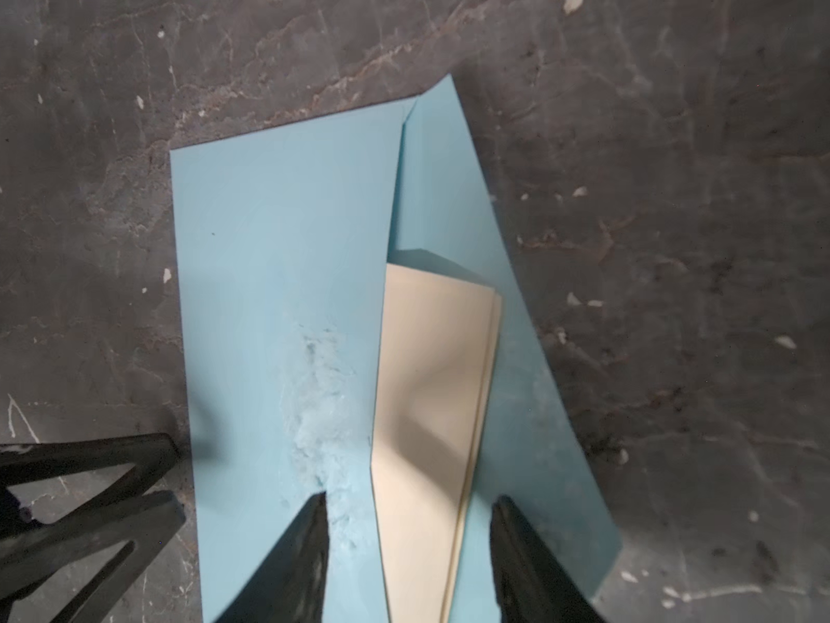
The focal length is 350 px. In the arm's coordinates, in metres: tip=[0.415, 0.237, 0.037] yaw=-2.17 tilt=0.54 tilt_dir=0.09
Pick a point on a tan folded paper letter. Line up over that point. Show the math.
Tan folded paper letter: pixel (430, 405)
Where the gripper would land: (430, 471)
Offset right in the image ~ 0.000 m
Offset up in the image ~ 0.021 m
Image right, in the arm's axes = (cos(yaw), sin(yaw)) = (cos(-2.17), sin(-2.17)) = (-0.564, -0.826)
Image up, in the arm's axes = (-sin(yaw), cos(yaw)) = (0.826, -0.564)
Move = offset right * image right + offset up * image up = 0.000 * (-0.564, -0.826) + 0.021 * (0.826, -0.564) = (0.017, -0.012) m
Target = tip + move = (0.415, 0.237) + (0.017, -0.012) = (0.432, 0.225) m
Length of the move = sqrt(0.017**2 + (-0.012)**2) = 0.021 m
Lined up before moving (within 0.02 m)? 0.021 >= 0.02, so no
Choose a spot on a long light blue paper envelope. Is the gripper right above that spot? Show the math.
Long light blue paper envelope: pixel (269, 269)
Where the gripper would land: (430, 471)
Offset right in the image ~ -0.063 m
Offset up in the image ~ 0.064 m
Image right, in the arm's axes = (cos(yaw), sin(yaw)) = (cos(-2.17), sin(-2.17)) = (-0.564, -0.826)
Image up, in the arm's axes = (-sin(yaw), cos(yaw)) = (0.826, -0.564)
Move = offset right * image right + offset up * image up = -0.063 * (-0.564, -0.826) + 0.064 * (0.826, -0.564) = (0.088, 0.016) m
Target = tip + move = (0.415, 0.237) + (0.088, 0.016) = (0.503, 0.253) m
Length of the move = sqrt(0.088**2 + 0.016**2) = 0.089 m
Lined up (within 0.02 m)? 0.089 >= 0.02, so no
